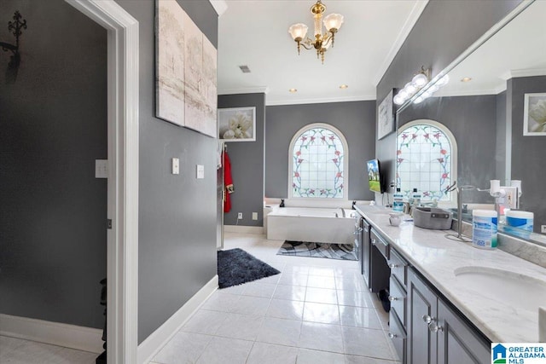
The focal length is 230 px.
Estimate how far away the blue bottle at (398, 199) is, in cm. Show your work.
Edge pixels: (398, 187), (398, 211)
Actual size ≈ 28.2 cm
Apparent size = 211 − 187 = 24 px
Depth = focal length × actual size / apparent size = 230 × 28.2 / 24 = 270.2 cm
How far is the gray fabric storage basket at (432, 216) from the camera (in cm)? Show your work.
Edge pixels: (411, 214), (452, 218)
Actual size ≈ 30.6 cm
Apparent size = √((452 − 411)² + (218 − 214)²) = 41 px
Depth = focal length × actual size / apparent size = 230 × 30.6 / 41 = 171.7 cm
